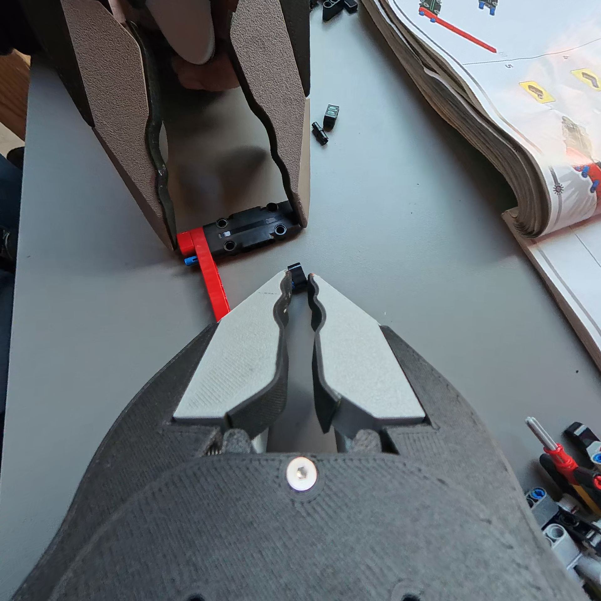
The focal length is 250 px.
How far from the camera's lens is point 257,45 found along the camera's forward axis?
0.109m

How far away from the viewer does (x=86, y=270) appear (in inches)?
6.08

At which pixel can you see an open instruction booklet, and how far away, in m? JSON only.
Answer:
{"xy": [487, 130], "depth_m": 0.155}

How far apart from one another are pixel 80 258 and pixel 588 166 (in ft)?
0.986

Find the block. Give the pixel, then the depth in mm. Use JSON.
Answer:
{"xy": [250, 232], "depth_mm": 155}

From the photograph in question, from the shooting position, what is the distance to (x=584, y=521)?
0.361 feet

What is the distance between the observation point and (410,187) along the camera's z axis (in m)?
0.172

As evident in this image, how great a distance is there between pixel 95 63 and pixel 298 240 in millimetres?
117

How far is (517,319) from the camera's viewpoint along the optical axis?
15.2 centimetres

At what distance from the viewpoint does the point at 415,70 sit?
188mm

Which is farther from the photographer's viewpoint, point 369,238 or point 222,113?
point 222,113

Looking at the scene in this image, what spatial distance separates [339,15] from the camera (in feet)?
0.687

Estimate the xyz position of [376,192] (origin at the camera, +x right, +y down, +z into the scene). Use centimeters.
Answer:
(5.2, -7.4, 17.1)

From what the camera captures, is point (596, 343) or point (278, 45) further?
point (596, 343)

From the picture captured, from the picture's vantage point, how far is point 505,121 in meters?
0.149

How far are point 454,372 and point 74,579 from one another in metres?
0.161

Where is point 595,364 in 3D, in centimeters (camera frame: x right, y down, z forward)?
(17.1, 3.7, 14.6)

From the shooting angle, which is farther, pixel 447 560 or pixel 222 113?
pixel 222 113

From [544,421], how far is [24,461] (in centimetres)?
27.6
